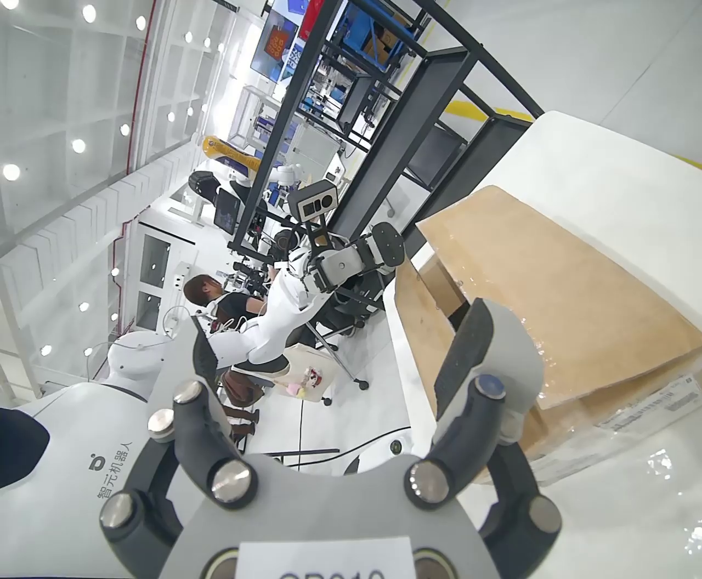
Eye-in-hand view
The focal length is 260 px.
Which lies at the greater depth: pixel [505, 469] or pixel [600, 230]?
pixel [600, 230]
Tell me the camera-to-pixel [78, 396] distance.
37.5 centimetres
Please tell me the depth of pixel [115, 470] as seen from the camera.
32.5 centimetres
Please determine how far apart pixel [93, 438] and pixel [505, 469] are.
49.1 centimetres
